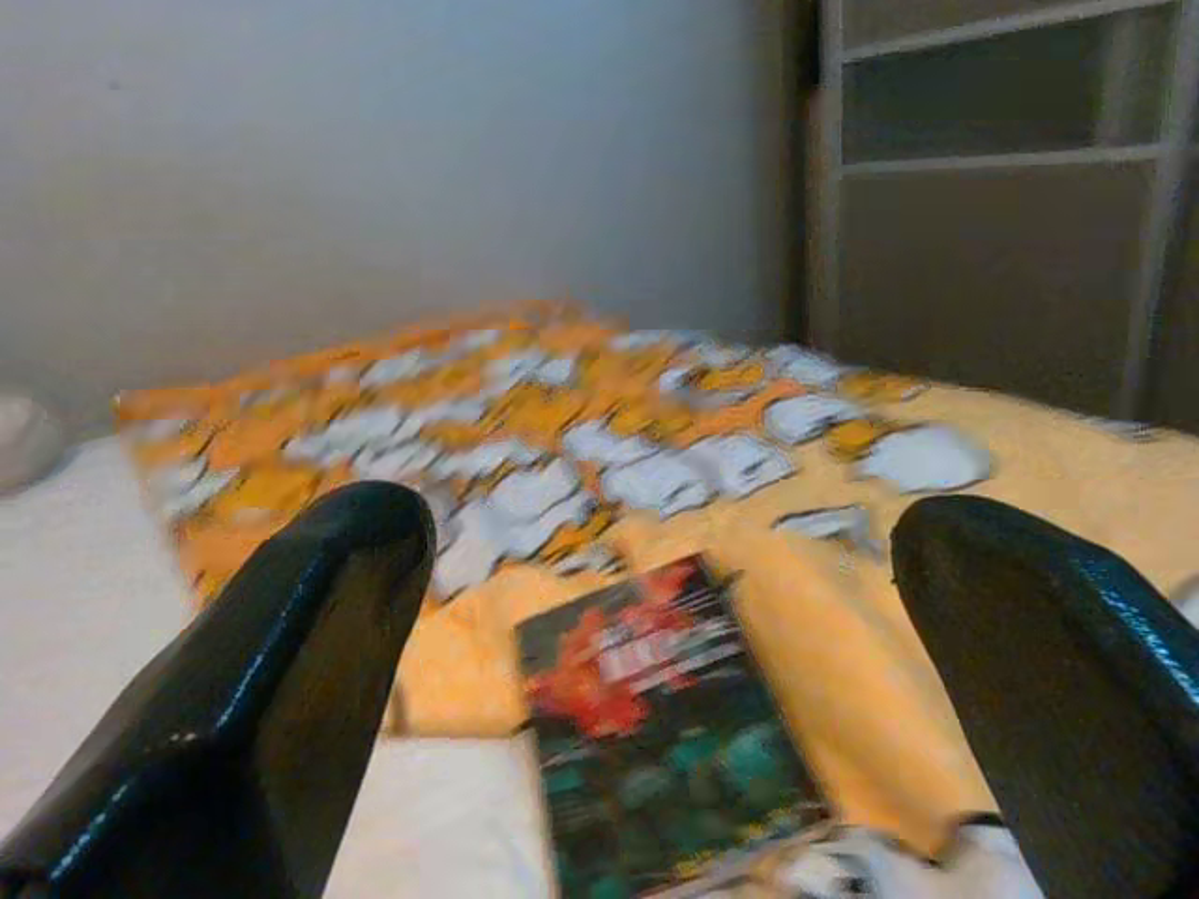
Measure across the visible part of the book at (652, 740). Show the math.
Real span ≈ 13.1 cm
Endpoints: (544, 785), (769, 692)
Apparent span = √((769 - 544)² + (785 - 692)²) = 243 px
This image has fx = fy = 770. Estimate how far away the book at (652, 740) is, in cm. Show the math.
Depth = focal length · real span / apparent span = 770 · 13.1 / 243 = 41.5 cm
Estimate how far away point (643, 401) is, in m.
0.935
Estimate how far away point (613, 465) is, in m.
0.783
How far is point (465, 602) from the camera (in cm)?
55.2
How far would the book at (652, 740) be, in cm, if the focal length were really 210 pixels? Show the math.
Depth = focal length · real span / apparent span = 210 · 13.1 / 243 = 11.3 cm
